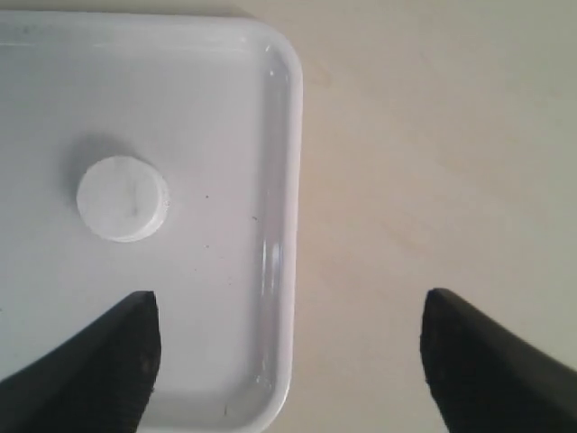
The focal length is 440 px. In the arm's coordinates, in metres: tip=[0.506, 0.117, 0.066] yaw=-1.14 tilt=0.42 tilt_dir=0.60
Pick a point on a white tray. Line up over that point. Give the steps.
White tray: pixel (196, 96)
Spot straight below the gripper: (300, 278)
Offset right in the image ≈ -0.055 m
Offset up in the image ≈ 0.090 m
Image right, in the arm's axes = (cos(yaw), sin(yaw)) = (cos(-1.14), sin(-1.14)) = (0.418, -0.909)
Image up, in the arm's axes = (-sin(yaw), cos(yaw)) = (0.909, 0.418)
Move = offset right × image right + offset up × image up = -0.055 × (0.418, -0.909) + 0.090 × (0.909, 0.418) = (0.059, 0.088) m
Goal = tip + move = (0.506, 0.117) + (0.059, 0.088) = (0.565, 0.205) m
Distance to move = √(0.059² + 0.088²) = 0.106 m
Already lined up (within 0.02 m)? 0.106 ≥ 0.02, so no
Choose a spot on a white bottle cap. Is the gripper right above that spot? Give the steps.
White bottle cap: pixel (123, 194)
Spot straight below the gripper: (300, 278)
Offset right in the image ≈ -0.085 m
Offset up in the image ≈ 0.039 m
Image right, in the arm's axes = (cos(yaw), sin(yaw)) = (cos(-1.14), sin(-1.14)) = (0.418, -0.909)
Image up, in the arm's axes = (-sin(yaw), cos(yaw)) = (0.909, 0.418)
Move = offset right × image right + offset up × image up = -0.085 × (0.418, -0.909) + 0.039 × (0.909, 0.418) = (0.000, 0.094) m
Goal = tip + move = (0.506, 0.117) + (0.000, 0.094) = (0.506, 0.211) m
Distance to move = √(0.000² + 0.094²) = 0.094 m
Lined up (within 0.02 m)? 0.094 ≥ 0.02, so no
